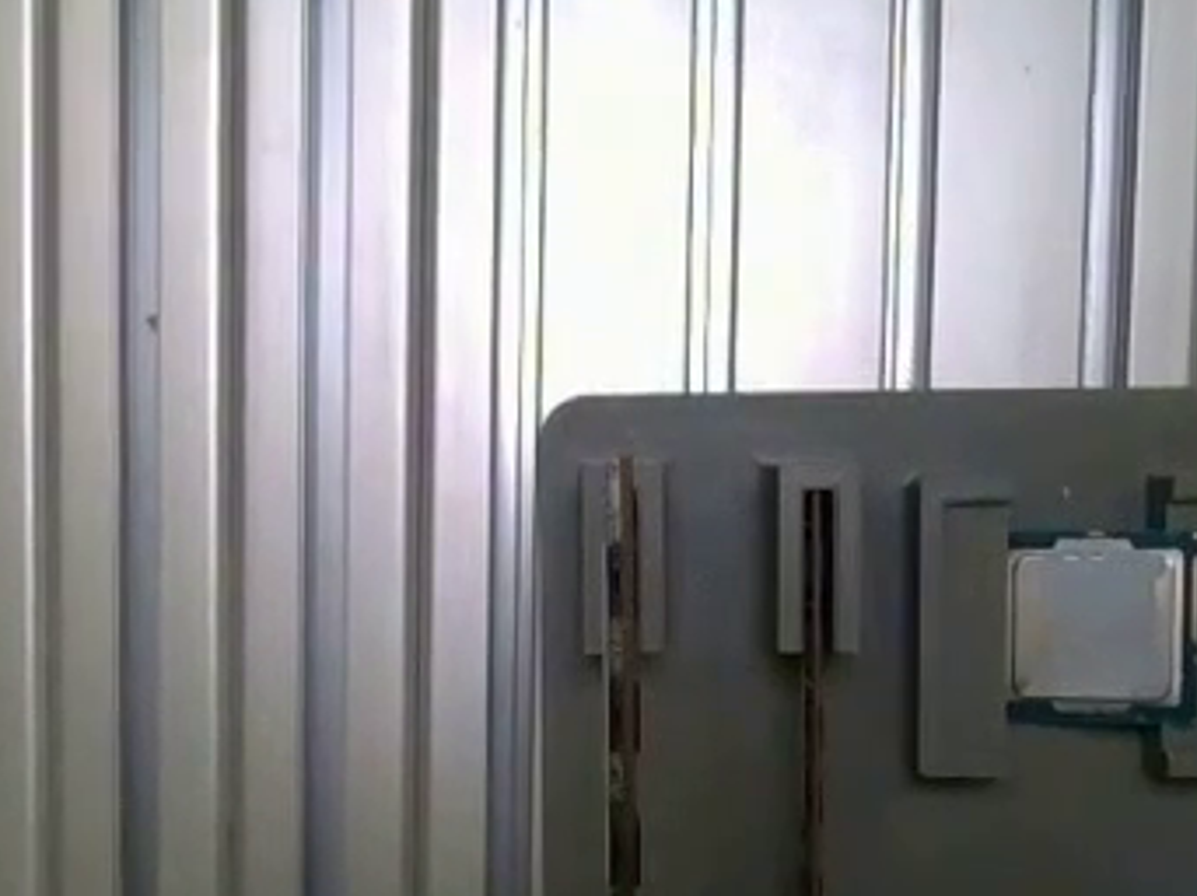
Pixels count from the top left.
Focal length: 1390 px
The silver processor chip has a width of 0.032 meters.
